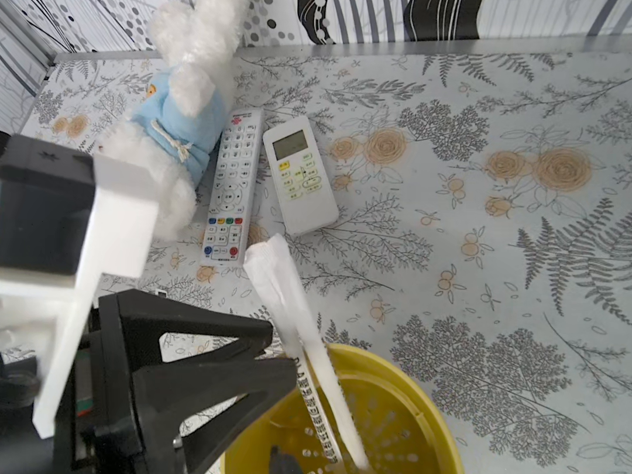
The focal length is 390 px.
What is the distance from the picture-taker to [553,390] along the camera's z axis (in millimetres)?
332

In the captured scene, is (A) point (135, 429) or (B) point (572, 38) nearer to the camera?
(A) point (135, 429)

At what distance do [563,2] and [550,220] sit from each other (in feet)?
0.668

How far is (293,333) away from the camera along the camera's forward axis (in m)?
0.192

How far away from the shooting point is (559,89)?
42.3 cm

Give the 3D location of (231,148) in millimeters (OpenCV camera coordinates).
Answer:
(-100, -94, 447)

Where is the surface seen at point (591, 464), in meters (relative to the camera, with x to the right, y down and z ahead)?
(0.181, 0.146, 0.311)

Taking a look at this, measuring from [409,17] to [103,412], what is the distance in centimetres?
48.5

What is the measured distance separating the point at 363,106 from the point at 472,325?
0.779ft

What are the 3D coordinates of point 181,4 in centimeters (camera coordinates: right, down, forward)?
(-17.6, -28.0, 49.2)

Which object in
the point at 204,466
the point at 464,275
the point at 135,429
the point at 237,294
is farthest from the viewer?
the point at 237,294

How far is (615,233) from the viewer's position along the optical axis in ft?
1.203

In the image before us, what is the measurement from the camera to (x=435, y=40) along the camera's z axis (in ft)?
1.626

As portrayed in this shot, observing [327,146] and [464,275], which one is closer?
[464,275]

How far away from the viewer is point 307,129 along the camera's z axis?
442 mm

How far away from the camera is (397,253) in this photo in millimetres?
390

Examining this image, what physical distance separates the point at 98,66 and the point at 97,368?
2.021 feet

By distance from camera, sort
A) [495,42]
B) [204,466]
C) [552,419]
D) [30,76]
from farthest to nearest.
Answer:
1. [30,76]
2. [495,42]
3. [552,419]
4. [204,466]

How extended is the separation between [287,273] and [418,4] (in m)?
0.393

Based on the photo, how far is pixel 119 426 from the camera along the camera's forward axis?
0.415ft

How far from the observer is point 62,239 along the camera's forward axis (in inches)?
3.96

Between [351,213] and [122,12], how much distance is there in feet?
1.502

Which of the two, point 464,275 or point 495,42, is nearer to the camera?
point 464,275
